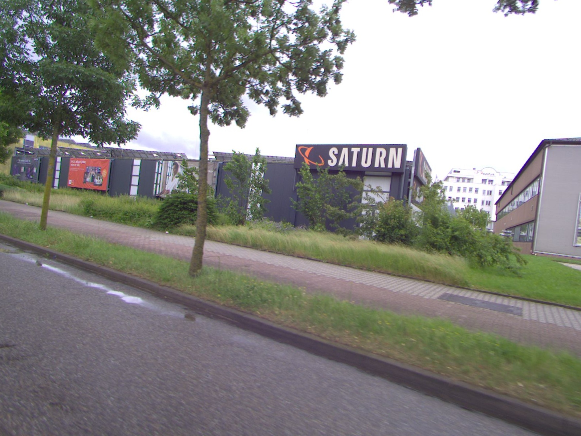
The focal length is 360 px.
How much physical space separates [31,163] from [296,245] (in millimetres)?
50078

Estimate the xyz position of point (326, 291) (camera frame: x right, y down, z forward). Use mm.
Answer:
(787, 1514, 7570)

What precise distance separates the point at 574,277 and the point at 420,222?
642 centimetres

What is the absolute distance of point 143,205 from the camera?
19.2 meters

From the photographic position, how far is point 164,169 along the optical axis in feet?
112

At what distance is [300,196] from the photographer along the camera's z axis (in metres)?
21.3

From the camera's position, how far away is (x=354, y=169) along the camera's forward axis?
23381mm

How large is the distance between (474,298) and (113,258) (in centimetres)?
855

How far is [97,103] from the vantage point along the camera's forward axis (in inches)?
489

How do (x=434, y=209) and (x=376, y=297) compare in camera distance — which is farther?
(x=434, y=209)

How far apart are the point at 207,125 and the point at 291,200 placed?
1581cm

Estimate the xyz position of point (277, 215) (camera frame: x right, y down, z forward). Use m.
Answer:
(-0.91, -0.17, 27.13)

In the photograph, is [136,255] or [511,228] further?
[511,228]

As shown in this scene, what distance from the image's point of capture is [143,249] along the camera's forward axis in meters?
10.9

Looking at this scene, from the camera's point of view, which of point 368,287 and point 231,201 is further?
point 231,201

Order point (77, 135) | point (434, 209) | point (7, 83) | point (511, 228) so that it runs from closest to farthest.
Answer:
point (7, 83)
point (77, 135)
point (434, 209)
point (511, 228)

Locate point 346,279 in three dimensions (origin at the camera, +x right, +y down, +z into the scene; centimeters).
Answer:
(147, 155, 932)

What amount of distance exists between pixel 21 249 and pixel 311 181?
14.3m

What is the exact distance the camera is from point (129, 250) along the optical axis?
9.38 metres

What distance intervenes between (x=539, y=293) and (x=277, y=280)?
6.96 meters

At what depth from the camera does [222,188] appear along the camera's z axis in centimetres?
3051

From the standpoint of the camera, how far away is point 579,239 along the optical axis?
1171 inches

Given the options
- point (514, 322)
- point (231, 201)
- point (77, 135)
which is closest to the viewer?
point (514, 322)
